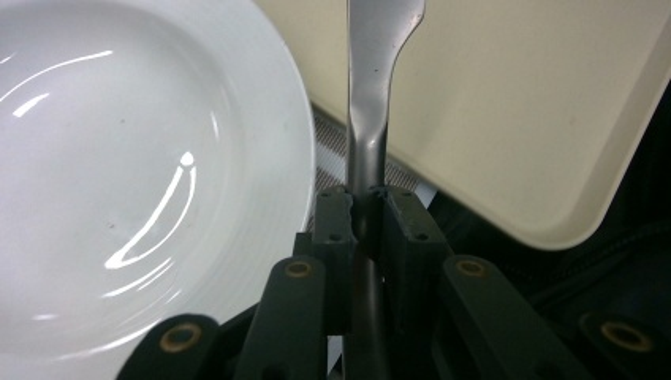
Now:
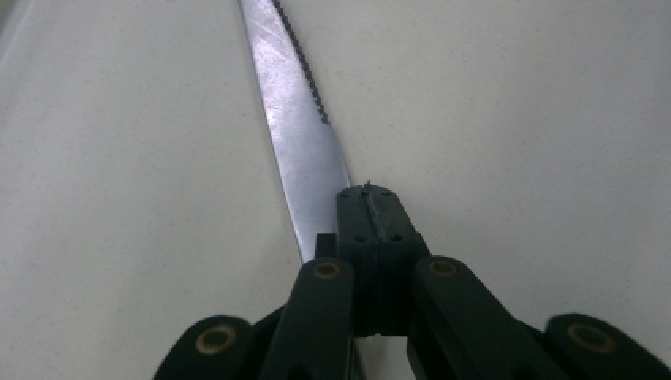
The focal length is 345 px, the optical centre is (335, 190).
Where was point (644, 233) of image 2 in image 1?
[624, 25]
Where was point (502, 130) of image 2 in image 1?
out of view
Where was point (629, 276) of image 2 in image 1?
[614, 42]
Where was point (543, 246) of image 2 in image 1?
[573, 19]
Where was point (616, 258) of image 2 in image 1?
[609, 33]
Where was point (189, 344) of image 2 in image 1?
on the gripper
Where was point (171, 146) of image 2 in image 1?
out of view
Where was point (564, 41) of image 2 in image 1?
out of view
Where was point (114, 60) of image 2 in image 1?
out of view
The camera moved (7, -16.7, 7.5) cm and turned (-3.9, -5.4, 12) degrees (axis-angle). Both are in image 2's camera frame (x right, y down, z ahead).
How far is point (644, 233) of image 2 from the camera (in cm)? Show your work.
Same point in image 1: (624, 25)
Lens distortion: small
Corrected for the turn = (624, 25) rotated by (3.9, 5.4, -12) degrees = (649, -90)
Shift in y = -90 - 233 = -323 px
Pixels from centre = -90 - 190 = -280 px
Depth = (focal length * move down - pixels from centre * move ahead) / shift = (345 * (-16.7) - (-280) * 7.5) / (-323) = (-5761.5 - (-2100)) / (-323) = -3661.5 / (-323) = 11.3 cm
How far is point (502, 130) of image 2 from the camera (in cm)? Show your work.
Same point in image 1: out of view, so can't triangulate
Depth: about 11.7 cm
